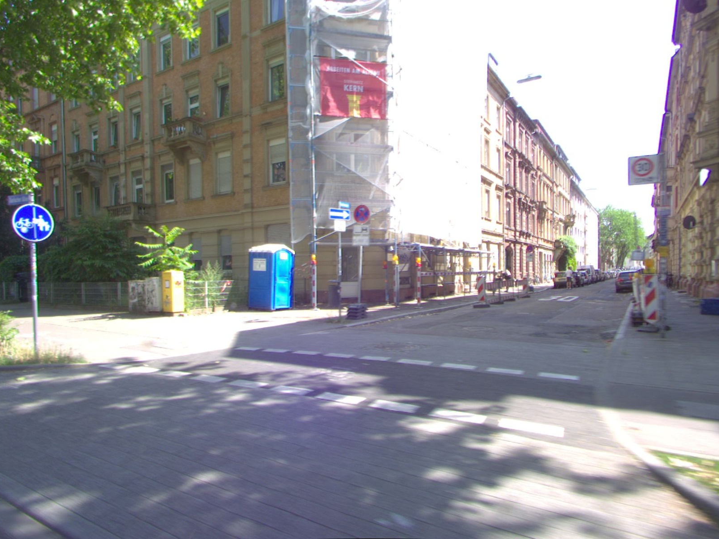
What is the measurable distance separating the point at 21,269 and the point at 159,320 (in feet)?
53.2

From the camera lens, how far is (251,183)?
2060 cm

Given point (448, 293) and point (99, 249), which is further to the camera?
point (448, 293)

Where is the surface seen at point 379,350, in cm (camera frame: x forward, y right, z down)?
(792, 36, 141)

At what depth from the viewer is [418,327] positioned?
12.5 metres

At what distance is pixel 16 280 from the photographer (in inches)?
886

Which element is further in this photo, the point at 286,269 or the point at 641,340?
the point at 286,269

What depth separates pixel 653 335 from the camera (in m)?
9.52

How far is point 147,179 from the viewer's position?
81.9 ft

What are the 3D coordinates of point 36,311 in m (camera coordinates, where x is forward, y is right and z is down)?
(16.55, -11.92, 1.48)

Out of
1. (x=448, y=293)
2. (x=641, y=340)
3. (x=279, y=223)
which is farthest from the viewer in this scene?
(x=448, y=293)

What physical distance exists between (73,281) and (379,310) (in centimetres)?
1280

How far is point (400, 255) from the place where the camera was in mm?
20821

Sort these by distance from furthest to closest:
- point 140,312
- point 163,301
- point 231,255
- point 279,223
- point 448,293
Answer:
point 448,293 → point 231,255 → point 279,223 → point 140,312 → point 163,301

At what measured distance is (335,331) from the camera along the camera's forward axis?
37.0ft

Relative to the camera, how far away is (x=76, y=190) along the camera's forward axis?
30040mm

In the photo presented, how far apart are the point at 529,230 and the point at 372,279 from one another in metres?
29.0

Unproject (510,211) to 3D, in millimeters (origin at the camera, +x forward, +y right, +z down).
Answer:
(37854, 13073, -4784)

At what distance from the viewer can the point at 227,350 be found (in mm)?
8448

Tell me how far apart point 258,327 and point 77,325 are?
5.19 metres

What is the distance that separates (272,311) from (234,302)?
1.50m

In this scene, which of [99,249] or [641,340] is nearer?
[641,340]

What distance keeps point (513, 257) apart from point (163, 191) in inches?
1113
